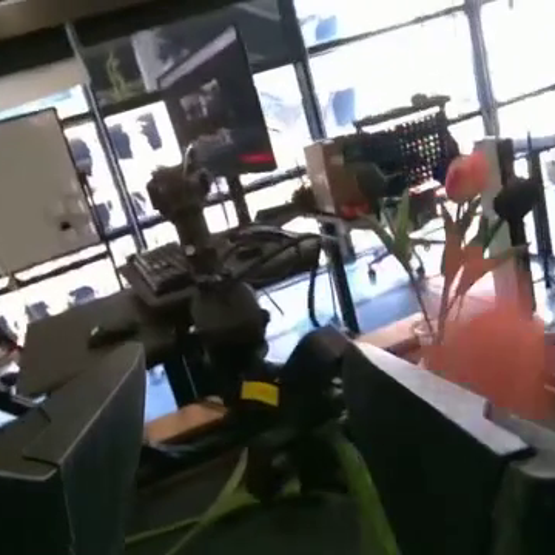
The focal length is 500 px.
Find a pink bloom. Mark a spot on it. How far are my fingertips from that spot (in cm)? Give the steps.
Where the fingertips would meet: at (255, 364), depth ~ 10.9 cm
Pink bloom: at (467, 176), depth ~ 53.5 cm
Ahead = object depth - fingertip depth = 53.5 - 10.9 = 42.6 cm
Right of the fingertips ~ 26.9 cm
Down from the fingertips ~ -12.8 cm
Distance = sqrt(ahead**2 + right**2 + down**2) = sqrt(42.6**2 + 26.9**2 + (-12.8)**2) = 52.0 cm
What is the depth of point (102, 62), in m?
3.471
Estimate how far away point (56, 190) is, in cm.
328.4
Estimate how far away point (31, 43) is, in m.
3.319
